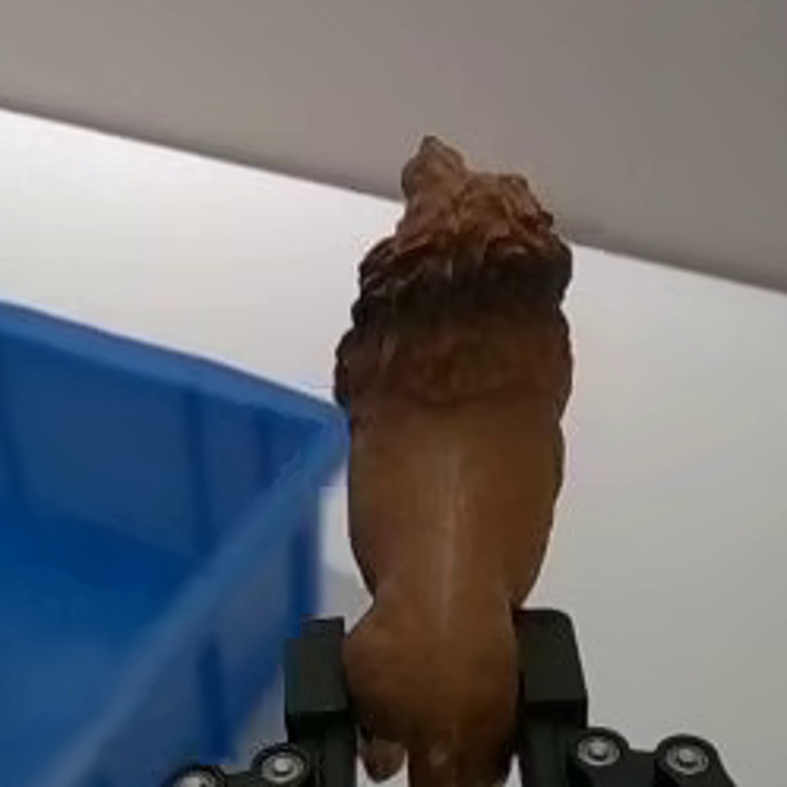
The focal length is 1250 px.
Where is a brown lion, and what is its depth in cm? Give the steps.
Location: (463, 434)
Opposite edges: (349, 526), (551, 526)
Size in the image = 551 - 349 = 202 px
True size ≈ 2.6 cm
Distance from the camera = focal length × true size / size in the image = 1250 × 2.6 / 202 = 16.1 cm
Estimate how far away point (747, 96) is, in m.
0.51
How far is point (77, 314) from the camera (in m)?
0.51
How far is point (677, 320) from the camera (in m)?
0.52
